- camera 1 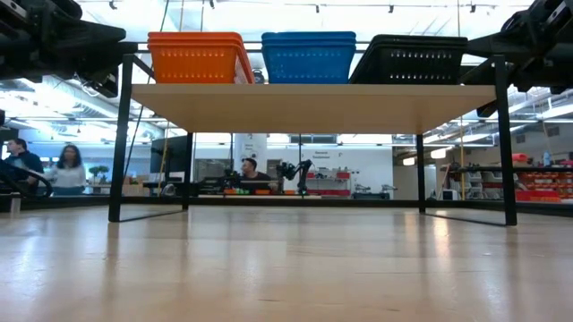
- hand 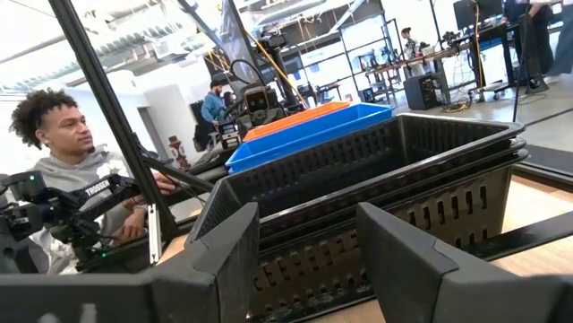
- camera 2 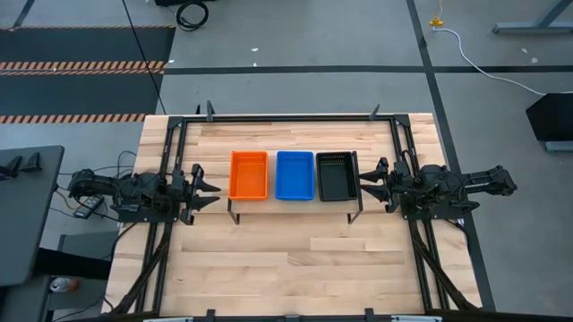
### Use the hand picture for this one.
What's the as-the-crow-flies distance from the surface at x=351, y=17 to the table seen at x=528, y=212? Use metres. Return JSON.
{"answer_m": 5.82}

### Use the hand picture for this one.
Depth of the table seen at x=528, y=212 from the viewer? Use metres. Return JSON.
{"answer_m": 0.40}

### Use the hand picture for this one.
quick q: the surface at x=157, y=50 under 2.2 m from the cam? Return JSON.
{"answer": false}

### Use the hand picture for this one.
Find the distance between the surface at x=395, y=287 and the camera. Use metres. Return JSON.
{"answer_m": 0.08}

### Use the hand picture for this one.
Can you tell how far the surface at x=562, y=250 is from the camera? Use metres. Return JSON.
{"answer_m": 0.32}

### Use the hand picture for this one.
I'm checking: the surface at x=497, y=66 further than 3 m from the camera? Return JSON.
{"answer": true}

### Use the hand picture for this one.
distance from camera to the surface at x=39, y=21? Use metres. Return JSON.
{"answer_m": 4.16}

